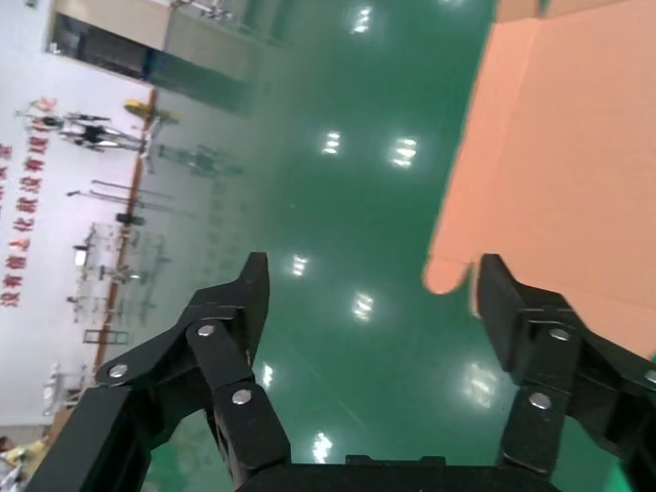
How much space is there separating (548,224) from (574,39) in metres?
0.161

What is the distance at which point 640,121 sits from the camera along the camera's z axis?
1.031 ft

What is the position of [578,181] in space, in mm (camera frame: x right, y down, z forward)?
(200, -51, 345)

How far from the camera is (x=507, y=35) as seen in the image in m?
0.424

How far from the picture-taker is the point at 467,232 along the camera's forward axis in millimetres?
424

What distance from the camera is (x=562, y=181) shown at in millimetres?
355

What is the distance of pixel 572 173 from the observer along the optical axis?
350 millimetres

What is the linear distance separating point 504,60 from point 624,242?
0.212 meters

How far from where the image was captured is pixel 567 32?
37.4 cm

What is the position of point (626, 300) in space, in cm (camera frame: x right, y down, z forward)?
(21.3, 3.9, 30.5)

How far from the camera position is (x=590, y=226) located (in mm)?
332

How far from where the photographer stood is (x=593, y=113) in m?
0.343

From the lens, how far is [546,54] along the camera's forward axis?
0.387 meters

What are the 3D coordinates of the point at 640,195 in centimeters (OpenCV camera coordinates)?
(22.4, -3.6, 30.7)
